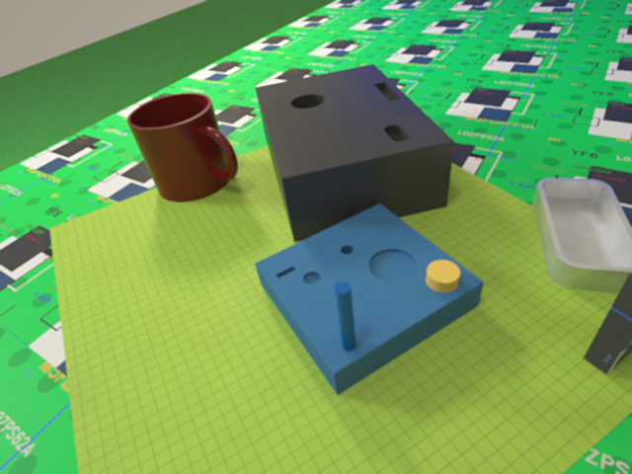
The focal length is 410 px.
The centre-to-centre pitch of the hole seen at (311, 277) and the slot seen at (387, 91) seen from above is 22.7 cm.
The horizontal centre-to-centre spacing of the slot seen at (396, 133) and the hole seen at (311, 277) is 14.4 cm.
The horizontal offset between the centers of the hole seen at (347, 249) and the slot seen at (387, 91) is 19.4 cm.
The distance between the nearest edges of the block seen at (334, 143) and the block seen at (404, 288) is 0.4 cm.
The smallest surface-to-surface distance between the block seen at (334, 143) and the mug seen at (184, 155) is 3.4 cm.
